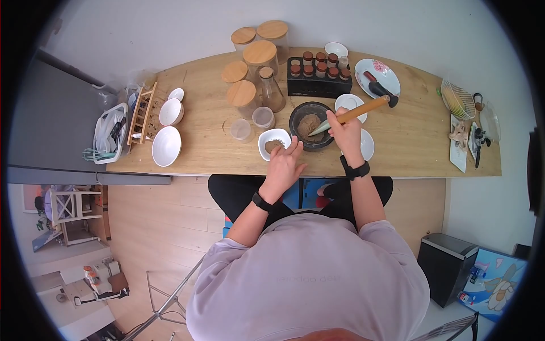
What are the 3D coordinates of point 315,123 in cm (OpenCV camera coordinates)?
(12.0, -14.6, 50.0)

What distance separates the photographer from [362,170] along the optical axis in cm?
35.4

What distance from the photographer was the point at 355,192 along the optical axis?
1.269 ft

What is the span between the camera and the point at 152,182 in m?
1.291

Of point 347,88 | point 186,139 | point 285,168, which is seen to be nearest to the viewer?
point 285,168

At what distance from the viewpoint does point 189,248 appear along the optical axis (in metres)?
1.344

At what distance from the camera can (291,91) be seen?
1.795 ft

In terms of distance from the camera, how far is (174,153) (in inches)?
20.74

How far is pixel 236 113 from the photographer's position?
0.585m

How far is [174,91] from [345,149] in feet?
2.263

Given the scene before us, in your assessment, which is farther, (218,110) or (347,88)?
(218,110)

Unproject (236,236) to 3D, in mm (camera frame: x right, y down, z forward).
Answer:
(-94, 158, 401)

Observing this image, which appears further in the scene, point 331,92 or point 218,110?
point 218,110

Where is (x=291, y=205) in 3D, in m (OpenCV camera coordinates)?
(0.107, 0.211, 1.095)

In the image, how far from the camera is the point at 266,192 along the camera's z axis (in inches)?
15.49

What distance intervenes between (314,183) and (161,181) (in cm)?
127.1

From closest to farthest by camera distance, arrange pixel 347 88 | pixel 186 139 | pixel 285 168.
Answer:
pixel 285 168 < pixel 347 88 < pixel 186 139

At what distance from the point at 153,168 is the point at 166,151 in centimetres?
14.4

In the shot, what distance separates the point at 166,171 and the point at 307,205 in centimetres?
85.2

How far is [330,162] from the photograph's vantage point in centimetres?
53.9

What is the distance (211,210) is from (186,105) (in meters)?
0.977

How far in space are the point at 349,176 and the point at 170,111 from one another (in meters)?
0.679
